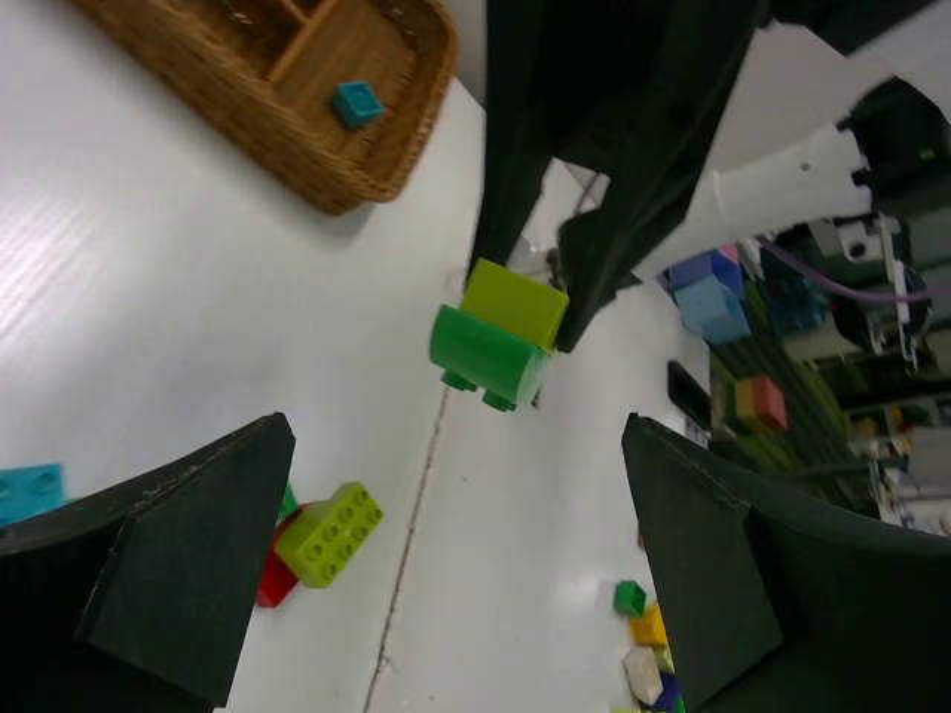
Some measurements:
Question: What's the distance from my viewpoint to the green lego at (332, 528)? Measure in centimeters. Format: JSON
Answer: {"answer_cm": 36.1}

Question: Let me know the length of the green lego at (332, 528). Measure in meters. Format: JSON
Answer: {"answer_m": 0.067}

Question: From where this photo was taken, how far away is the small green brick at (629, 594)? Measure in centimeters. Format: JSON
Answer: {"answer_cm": 66.3}

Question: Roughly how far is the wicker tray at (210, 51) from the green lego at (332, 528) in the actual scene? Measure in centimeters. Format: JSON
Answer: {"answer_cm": 31.8}

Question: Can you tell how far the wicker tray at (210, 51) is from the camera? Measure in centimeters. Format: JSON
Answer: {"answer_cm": 37.7}

